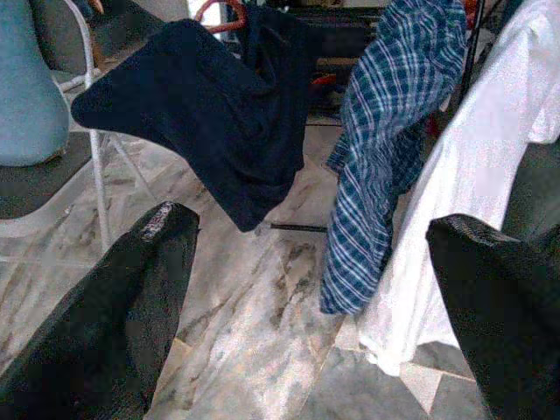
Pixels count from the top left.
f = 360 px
Q: is the spot at pixel (110,83) behind the spot at pixel (106,333) depth-wise
Reply YES or NO.
A: YES.
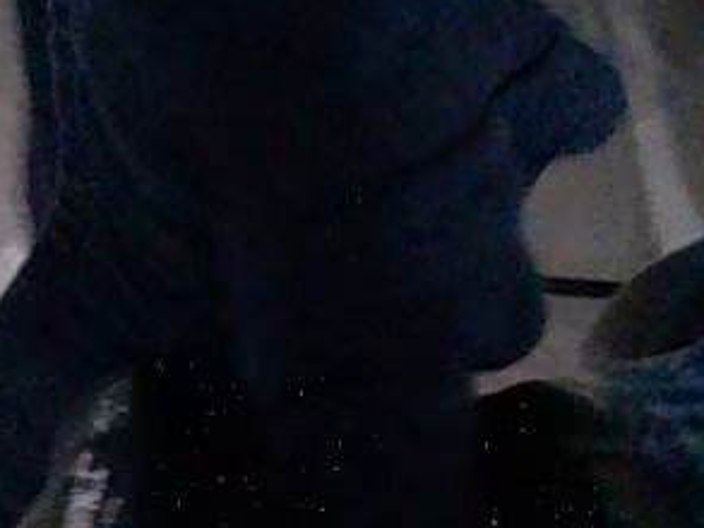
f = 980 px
Q: is the spot at pixel (697,87) behind the spot at pixel (128,303) depth-wise
Reply YES or NO.
A: YES.
